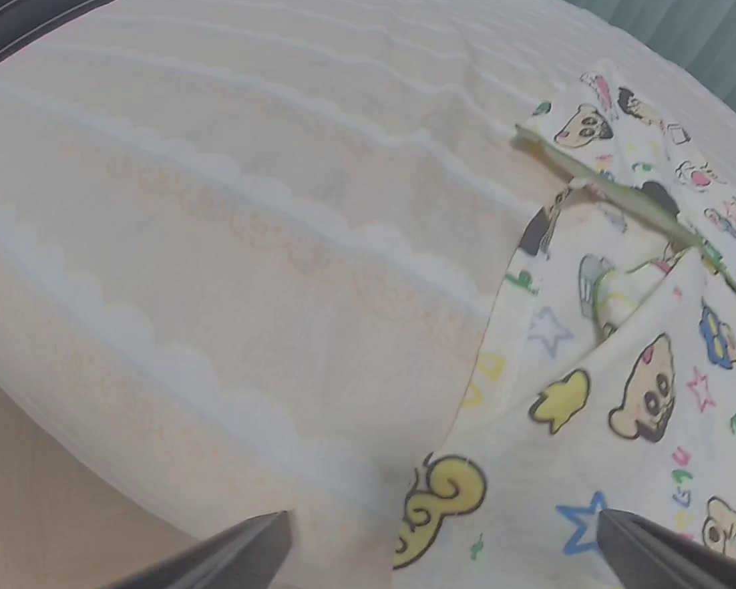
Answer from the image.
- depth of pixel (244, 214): 0.142 m
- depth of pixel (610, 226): 0.170 m
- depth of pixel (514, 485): 0.086 m
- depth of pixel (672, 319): 0.125 m
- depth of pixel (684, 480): 0.086 m
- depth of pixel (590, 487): 0.085 m
